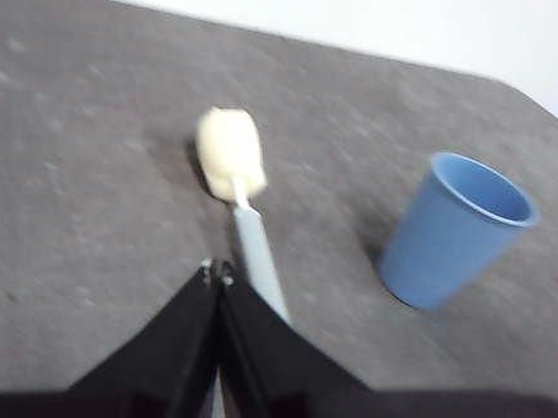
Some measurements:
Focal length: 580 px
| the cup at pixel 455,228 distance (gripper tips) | 13 inches |
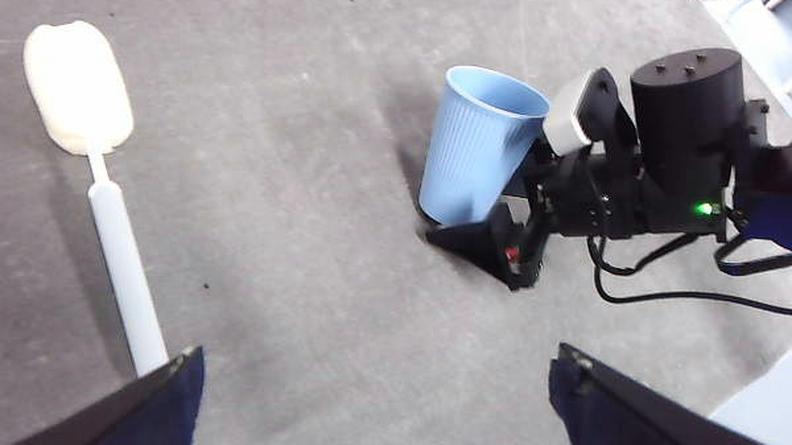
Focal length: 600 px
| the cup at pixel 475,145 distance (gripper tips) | 13 inches |
